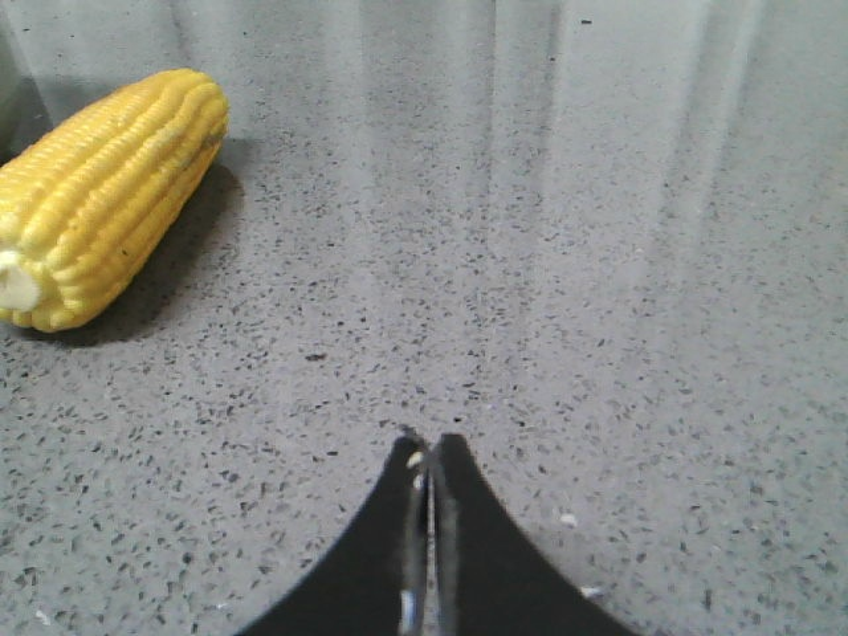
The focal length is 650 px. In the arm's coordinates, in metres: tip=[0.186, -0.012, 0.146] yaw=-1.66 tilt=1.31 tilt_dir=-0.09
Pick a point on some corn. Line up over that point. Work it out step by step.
Corn: pixel (93, 195)
Where the gripper would land: (437, 596)
Gap right in the image ≈ -0.101 m
Gap up in the image ≈ 0.107 m
Image right, in the arm's axes = (cos(yaw), sin(yaw)) = (cos(-1.66), sin(-1.66)) = (-0.089, -0.996)
Image up, in the arm's axes = (-sin(yaw), cos(yaw)) = (0.996, -0.089)
Move = gap right × image right + gap up × image up = -0.101 × (-0.089, -0.996) + 0.107 × (0.996, -0.089) = (0.116, 0.091) m
Target = tip + move = (0.186, -0.012) + (0.116, 0.091) = (0.302, 0.079) m
Distance to move = √(0.116² + 0.091²) = 0.147 m
Already lined up (within 0.02 m)? 0.147 ≥ 0.02, so no
